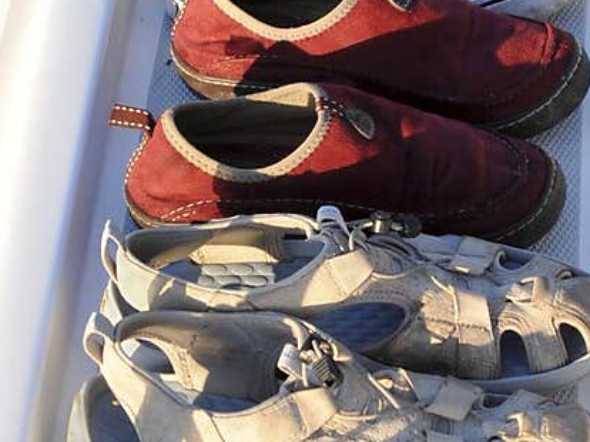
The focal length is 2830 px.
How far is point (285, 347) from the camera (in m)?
1.507
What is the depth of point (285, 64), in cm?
166.3
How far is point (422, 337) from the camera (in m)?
1.556
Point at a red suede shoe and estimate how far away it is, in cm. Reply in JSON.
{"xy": [339, 161], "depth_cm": 160.7}
